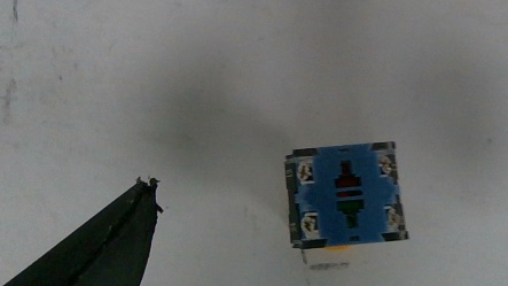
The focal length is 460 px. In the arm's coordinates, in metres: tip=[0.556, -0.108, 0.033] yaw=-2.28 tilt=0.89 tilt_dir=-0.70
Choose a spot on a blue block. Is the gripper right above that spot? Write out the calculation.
Blue block: at (346, 194)
Spot straight below the gripper: (323, 204)
Offset right in the picture ≈ 0.007 m
Offset up in the picture ≈ 0.003 m
Picture right, in the arm's axes = (cos(yaw), sin(yaw)) = (cos(-2.28), sin(-2.28)) = (-0.651, -0.759)
Picture up, in the arm's axes = (-sin(yaw), cos(yaw)) = (0.759, -0.651)
Move = offset right × picture right + offset up × picture up = 0.007 × (-0.651, -0.759) + 0.003 × (0.759, -0.651) = (-0.002, -0.007) m
New position = tip + move = (0.556, -0.108) + (-0.002, -0.007) = (0.554, -0.115) m
Distance to move = √((-0.002)² + (-0.007)²) = 0.007 m
Lined up (within 0.02 m)? 0.007 < 0.02, so yes
